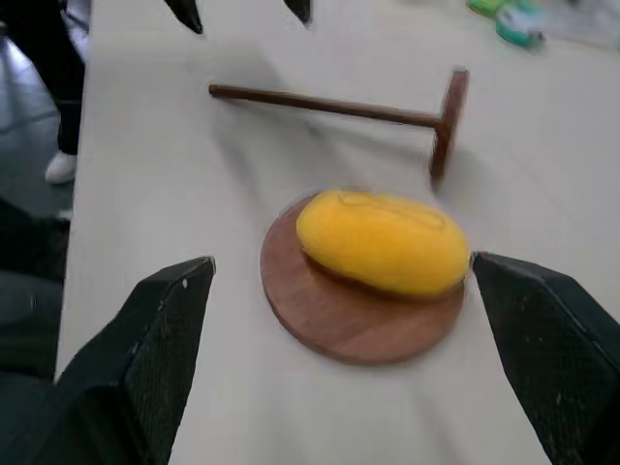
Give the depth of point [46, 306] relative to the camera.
37.6 cm
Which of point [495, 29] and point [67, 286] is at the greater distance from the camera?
Point [495, 29]
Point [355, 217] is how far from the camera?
22.9 cm
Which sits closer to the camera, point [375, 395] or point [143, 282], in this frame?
Point [143, 282]
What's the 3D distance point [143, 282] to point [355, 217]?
16.5 cm
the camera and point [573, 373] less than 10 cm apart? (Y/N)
Y
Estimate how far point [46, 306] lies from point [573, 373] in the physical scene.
43.8 cm
